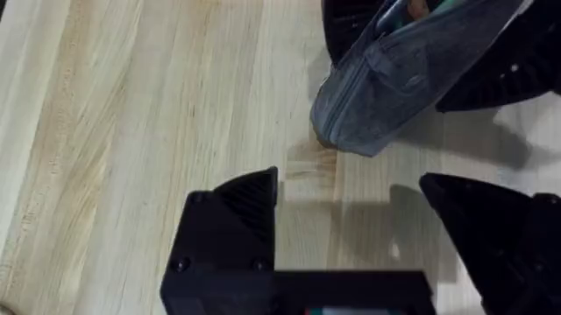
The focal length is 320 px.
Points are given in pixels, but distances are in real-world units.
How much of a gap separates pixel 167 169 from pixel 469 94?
0.263 meters

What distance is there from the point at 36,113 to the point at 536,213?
1.445 ft

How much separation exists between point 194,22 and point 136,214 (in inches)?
8.29

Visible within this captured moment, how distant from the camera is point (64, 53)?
35.9 cm

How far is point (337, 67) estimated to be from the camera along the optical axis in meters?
0.245

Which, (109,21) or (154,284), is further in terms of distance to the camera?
(109,21)

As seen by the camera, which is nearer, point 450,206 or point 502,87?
point 450,206

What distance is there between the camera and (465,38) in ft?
0.765

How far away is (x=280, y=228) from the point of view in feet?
0.952

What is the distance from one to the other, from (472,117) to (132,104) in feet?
1.086

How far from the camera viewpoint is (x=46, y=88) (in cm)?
35.3

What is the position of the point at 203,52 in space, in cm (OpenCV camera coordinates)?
(-7.8, -11.4, 33.6)

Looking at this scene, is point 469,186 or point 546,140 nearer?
point 469,186

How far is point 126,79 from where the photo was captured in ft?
1.121

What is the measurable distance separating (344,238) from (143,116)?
9.18 inches

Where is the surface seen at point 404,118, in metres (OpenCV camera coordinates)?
(0.105, -0.035, 0.265)

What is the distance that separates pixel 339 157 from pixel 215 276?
0.655ft

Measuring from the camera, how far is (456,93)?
0.218 meters

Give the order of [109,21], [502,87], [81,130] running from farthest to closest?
[109,21] → [81,130] → [502,87]

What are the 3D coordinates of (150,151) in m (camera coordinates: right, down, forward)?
(-0.129, -0.009, 0.321)

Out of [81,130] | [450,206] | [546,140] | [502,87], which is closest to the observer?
[450,206]

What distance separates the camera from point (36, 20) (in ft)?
1.227

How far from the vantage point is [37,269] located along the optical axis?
0.312 metres
